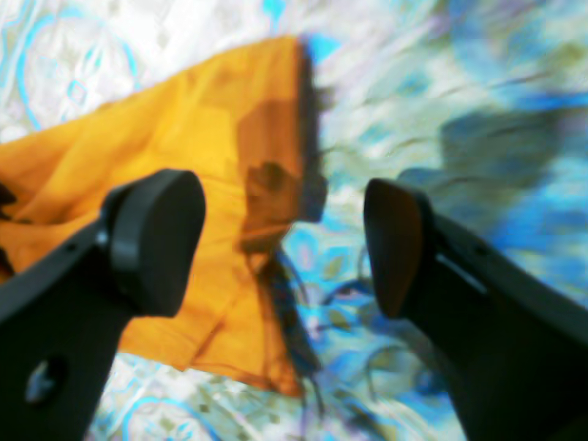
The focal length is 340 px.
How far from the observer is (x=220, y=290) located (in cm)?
20.0

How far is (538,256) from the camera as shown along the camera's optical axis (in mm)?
167

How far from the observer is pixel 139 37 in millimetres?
178

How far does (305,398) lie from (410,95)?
0.606 ft

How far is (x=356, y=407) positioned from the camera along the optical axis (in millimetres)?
206

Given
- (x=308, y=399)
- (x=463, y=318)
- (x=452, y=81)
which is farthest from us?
(x=308, y=399)

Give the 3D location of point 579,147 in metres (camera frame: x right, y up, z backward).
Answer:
(0.124, 0.032, -0.154)

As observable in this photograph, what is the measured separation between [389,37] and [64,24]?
0.592ft

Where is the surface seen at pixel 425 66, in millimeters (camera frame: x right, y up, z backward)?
(60, 71, -158)

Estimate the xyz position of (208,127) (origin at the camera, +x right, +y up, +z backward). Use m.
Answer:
(-0.046, 0.050, -0.178)

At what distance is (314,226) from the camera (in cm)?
18.6

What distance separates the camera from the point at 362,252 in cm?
18.4

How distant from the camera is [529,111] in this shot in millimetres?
155

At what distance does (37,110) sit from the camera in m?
0.199

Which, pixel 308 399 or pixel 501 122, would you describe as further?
pixel 308 399

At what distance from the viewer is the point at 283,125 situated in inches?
6.77

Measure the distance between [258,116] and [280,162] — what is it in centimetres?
2.6

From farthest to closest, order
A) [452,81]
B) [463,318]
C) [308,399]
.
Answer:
[308,399]
[452,81]
[463,318]

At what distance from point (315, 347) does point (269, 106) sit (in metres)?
0.140

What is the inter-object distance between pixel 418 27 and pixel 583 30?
6.5 cm

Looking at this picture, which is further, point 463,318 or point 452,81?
point 452,81

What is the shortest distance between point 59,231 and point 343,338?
192 millimetres
